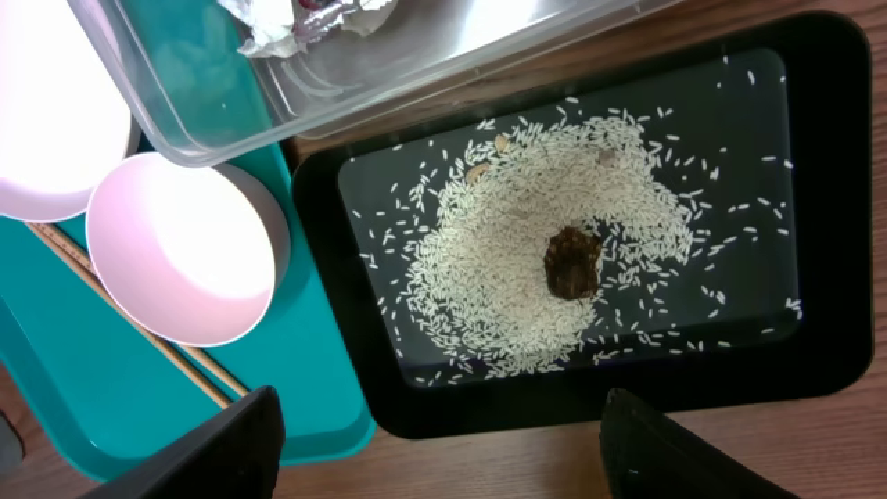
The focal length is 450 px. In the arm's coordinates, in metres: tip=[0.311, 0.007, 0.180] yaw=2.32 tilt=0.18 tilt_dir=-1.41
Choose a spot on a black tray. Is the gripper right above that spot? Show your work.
Black tray: at (808, 365)
Spot straight below the gripper: (488, 207)
Error right in the image: about 0.183 m
Error up in the image: about -0.079 m
Image right, in the arm's axes = (cos(yaw), sin(yaw)) = (cos(2.32), sin(2.32)) = (-0.681, 0.732)
Image up, in the arm's axes = (-sin(yaw), cos(yaw)) = (-0.732, -0.681)
Move = error right * image right + error up * image up = 0.183 * (-0.681, 0.732) + (-0.079) * (-0.732, -0.681) = (-0.067, 0.188) m
Target = tip + move = (0.311, 0.007) + (-0.067, 0.188) = (0.244, 0.195) m
Length of the move = sqrt((-0.067)^2 + 0.188^2) = 0.200 m
Lined up (within 0.02 m)? 0.200 >= 0.02, so no
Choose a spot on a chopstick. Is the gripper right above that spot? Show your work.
Chopstick: at (63, 247)
Spot straight below the gripper: (488, 207)
Error right in the image: about -0.306 m
Error up in the image: about -0.041 m
Image right, in the arm's axes = (cos(yaw), sin(yaw)) = (cos(2.32), sin(2.32)) = (-0.681, 0.732)
Image up, in the arm's axes = (-sin(yaw), cos(yaw)) = (-0.732, -0.681)
Move = error right * image right + error up * image up = -0.306 * (-0.681, 0.732) + (-0.041) * (-0.732, -0.681) = (0.238, -0.196) m
Target = tip + move = (0.311, 0.007) + (0.238, -0.196) = (0.549, -0.189) m
Length of the move = sqrt(0.238^2 + (-0.196)^2) = 0.308 m
Lined up (within 0.02 m)? 0.308 >= 0.02, so no
